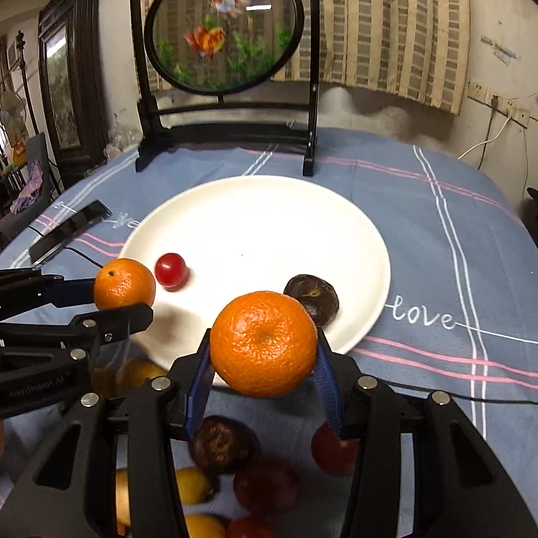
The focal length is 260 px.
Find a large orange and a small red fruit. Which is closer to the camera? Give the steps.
Large orange: pixel (263, 339), depth ≈ 9.0 cm
Small red fruit: pixel (171, 271), depth ≈ 21.3 cm
Depths: 9.0 < 21.3
Closer: large orange
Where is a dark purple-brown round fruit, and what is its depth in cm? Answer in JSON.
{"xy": [267, 484], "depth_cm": 9.9}
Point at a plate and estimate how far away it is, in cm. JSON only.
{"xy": [247, 234], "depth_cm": 27.4}
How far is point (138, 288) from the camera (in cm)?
14.1
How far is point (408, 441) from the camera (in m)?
0.128
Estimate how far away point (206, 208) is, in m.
0.294
